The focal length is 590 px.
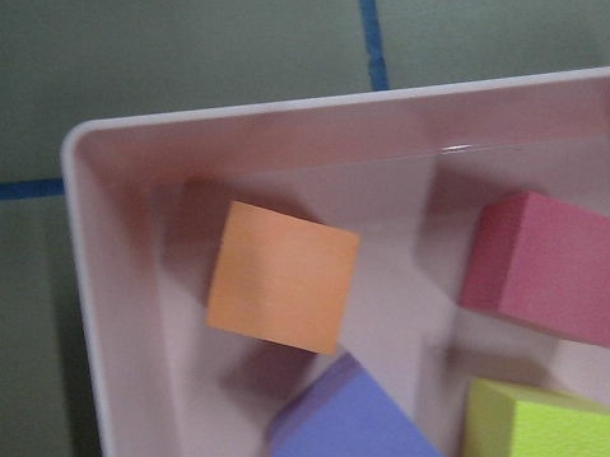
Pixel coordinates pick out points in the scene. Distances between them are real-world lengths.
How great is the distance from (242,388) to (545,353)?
0.172 metres

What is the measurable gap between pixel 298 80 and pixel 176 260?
0.425ft

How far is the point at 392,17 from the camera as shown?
0.362 m

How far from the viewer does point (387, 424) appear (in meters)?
0.267

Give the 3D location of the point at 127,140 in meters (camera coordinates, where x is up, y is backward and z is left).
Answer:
(0.038, -0.253, 0.076)

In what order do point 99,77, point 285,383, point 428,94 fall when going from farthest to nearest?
point 99,77 > point 285,383 > point 428,94

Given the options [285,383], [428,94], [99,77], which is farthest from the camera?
[99,77]

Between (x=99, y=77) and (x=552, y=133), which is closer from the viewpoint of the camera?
(x=552, y=133)

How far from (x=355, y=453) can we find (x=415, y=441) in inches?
1.08

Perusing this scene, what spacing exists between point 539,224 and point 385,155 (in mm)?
89

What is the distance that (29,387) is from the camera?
33.8 centimetres

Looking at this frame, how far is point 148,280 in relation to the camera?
311 mm

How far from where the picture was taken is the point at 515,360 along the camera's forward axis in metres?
0.338

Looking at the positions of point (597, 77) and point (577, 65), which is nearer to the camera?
point (597, 77)

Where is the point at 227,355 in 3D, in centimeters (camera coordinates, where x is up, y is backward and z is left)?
(-7.1, -32.7, 4.3)

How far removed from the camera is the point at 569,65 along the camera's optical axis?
36.1cm

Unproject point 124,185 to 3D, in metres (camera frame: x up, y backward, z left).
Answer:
(0.022, -0.299, 0.092)

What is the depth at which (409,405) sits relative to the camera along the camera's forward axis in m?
0.333

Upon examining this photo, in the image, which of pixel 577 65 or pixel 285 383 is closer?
pixel 285 383

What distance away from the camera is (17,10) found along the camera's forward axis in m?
0.357

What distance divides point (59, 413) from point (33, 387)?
0.83 inches

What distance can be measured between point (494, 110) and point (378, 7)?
0.126 m

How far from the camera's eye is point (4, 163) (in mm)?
348
